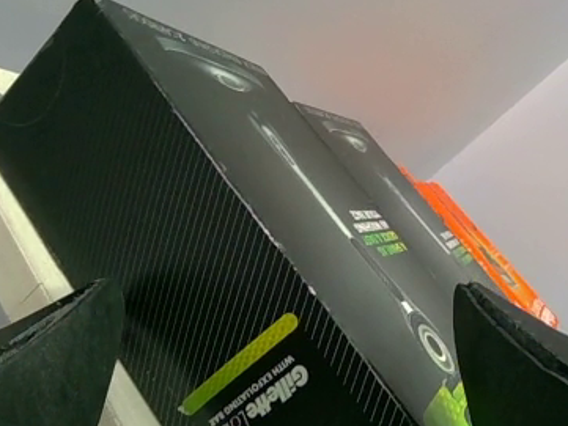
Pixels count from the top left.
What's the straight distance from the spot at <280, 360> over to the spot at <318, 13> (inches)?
About 9.8 inches apart.

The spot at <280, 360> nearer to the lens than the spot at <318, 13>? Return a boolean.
True

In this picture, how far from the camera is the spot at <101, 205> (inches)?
6.1 inches.

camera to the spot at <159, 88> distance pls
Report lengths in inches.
The depth is 5.9 inches.

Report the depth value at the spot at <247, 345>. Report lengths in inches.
I'd estimate 5.4 inches.

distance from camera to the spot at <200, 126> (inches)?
5.9 inches.

